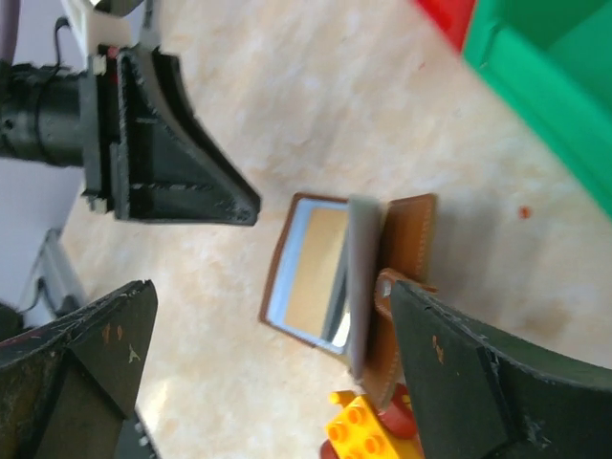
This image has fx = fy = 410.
**Quick one: depth of the surface at [496, 360]?
[1] 81 millimetres
[2] 135 millimetres**
[1] 81 millimetres

**how much farther is the surface at [32, 243] compared to the surface at [566, 148]
[1] 538 millimetres
[2] 68 millimetres
[3] 136 millimetres
[4] 271 millimetres**
[1] 538 millimetres

**Give the depth of the surface at [372, 359] relative to the camera.
[1] 129 millimetres
[2] 325 millimetres
[3] 205 millimetres**
[3] 205 millimetres

**Which one is more distant from the lens: the surface at [307, 238] or the surface at [404, 325]?
[1] the surface at [404, 325]
[2] the surface at [307, 238]**
[2] the surface at [307, 238]

**Compute the norm of the vector from the surface at [566, 148] to the surface at [32, 243].
[1] 813 millimetres
[2] 2448 millimetres
[3] 1174 millimetres
[4] 1695 millimetres**
[1] 813 millimetres

